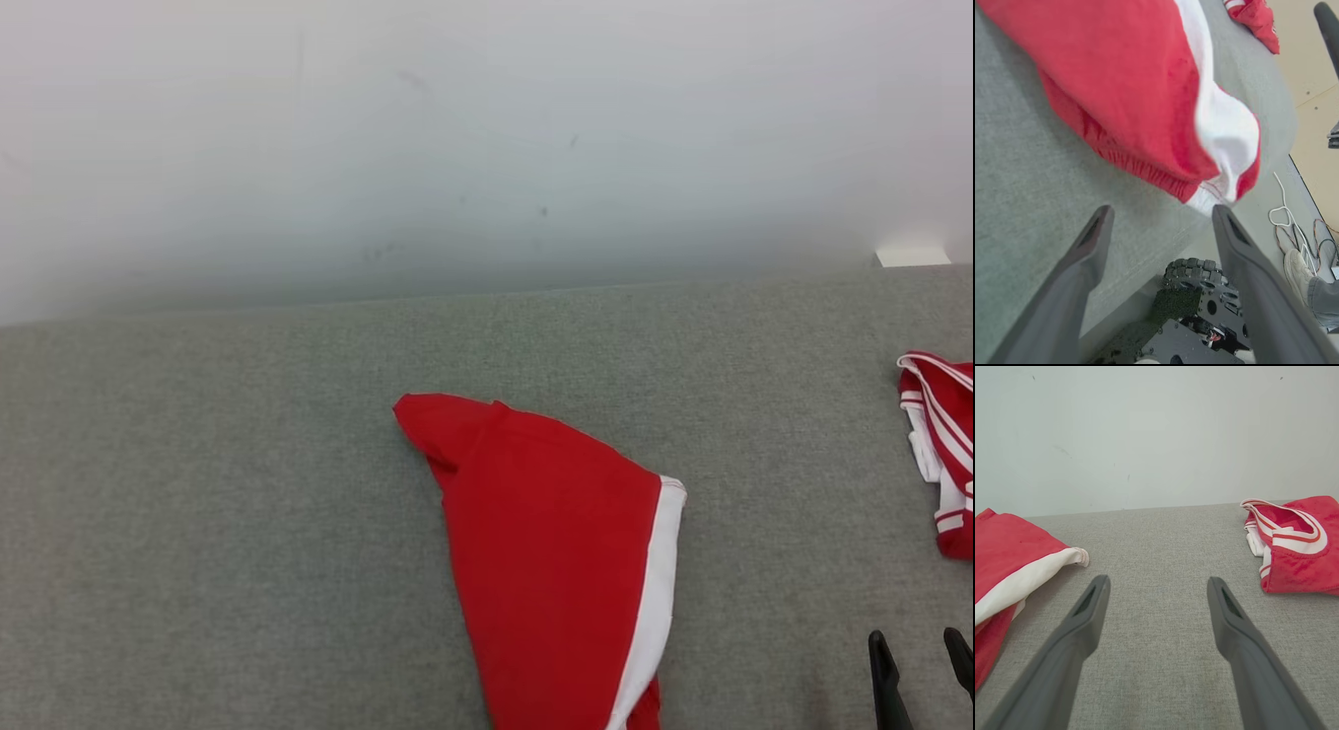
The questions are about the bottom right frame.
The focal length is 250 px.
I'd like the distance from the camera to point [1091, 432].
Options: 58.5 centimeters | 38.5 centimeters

58.5 centimeters

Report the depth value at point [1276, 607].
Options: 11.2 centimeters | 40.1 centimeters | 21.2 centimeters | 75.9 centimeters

21.2 centimeters

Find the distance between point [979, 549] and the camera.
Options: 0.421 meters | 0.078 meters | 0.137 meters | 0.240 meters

0.240 meters

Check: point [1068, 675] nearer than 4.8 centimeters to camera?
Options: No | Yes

No

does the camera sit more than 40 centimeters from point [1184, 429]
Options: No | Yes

Yes

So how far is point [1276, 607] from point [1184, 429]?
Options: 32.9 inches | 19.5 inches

19.5 inches

